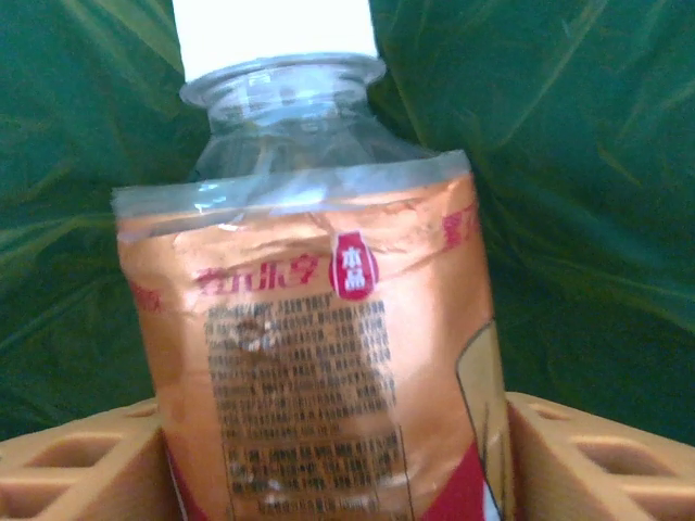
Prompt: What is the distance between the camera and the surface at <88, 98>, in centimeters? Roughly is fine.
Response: 11cm

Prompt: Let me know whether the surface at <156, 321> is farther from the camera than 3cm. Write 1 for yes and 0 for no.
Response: 1

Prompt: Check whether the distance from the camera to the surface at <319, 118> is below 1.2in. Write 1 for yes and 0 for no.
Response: 0

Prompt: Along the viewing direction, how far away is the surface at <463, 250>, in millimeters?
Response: 67mm

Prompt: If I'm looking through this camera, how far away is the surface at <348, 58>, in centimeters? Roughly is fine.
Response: 8cm

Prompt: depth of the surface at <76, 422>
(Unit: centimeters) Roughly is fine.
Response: 8cm

